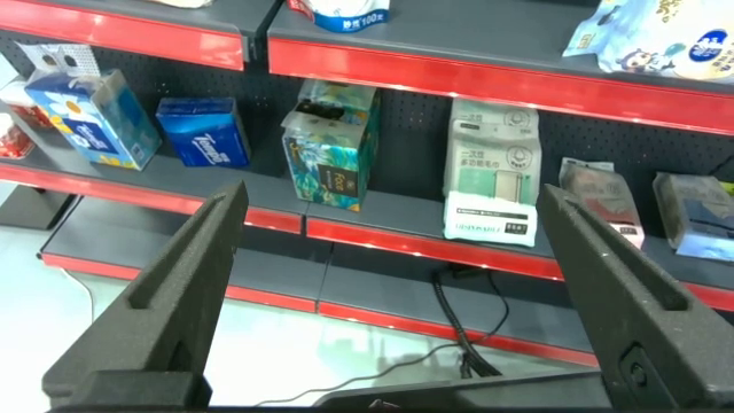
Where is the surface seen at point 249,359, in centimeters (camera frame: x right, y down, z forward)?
(-36.0, 44.2, 116.4)

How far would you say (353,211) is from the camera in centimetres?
78.5

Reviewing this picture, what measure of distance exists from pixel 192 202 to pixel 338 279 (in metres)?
0.46

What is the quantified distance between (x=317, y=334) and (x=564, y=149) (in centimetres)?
87.7

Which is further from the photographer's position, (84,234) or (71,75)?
(84,234)

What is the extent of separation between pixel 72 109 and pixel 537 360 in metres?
1.33

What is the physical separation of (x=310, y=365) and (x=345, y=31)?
1.00 metres

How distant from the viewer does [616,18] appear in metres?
0.37

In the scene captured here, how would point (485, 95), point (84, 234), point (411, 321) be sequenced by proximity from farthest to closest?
point (84, 234)
point (411, 321)
point (485, 95)

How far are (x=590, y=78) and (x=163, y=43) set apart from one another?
0.50m

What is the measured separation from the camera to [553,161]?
0.84m

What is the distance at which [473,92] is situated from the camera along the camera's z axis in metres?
0.42

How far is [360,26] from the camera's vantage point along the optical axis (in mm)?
433

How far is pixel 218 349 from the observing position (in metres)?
1.17

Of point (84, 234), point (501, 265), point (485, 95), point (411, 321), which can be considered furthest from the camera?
point (84, 234)

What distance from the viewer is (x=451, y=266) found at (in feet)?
3.66

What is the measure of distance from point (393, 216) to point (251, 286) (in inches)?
21.30

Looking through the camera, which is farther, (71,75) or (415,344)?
(415,344)

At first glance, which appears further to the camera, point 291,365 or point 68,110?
point 291,365

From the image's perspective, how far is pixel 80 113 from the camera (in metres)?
0.75

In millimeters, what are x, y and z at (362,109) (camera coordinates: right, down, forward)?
(-4, -192, 668)

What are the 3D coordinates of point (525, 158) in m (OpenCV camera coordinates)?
(0.314, -0.114, 0.729)

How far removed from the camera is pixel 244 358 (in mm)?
1166
